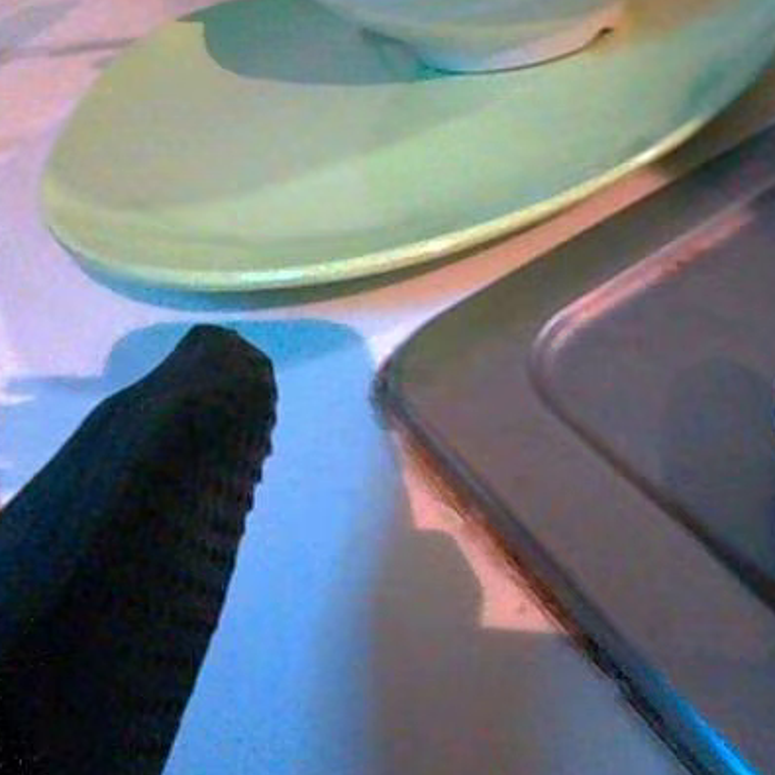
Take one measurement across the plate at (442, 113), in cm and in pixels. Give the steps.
True span ≈ 19.7 cm
Edges: (41, 178), (768, 62)
Apparent span = √((768 − 41)² + (178 − 62)²) = 736 px
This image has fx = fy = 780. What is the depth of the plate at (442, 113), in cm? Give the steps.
Depth = focal length × true span / apparent span = 780 × 19.7 / 736 = 20.9 cm
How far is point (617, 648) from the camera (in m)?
0.10
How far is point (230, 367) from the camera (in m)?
0.09
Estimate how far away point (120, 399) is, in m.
0.08
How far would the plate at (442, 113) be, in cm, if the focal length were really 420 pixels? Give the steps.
Depth = focal length × true span / apparent span = 420 × 19.7 / 736 = 11.2 cm
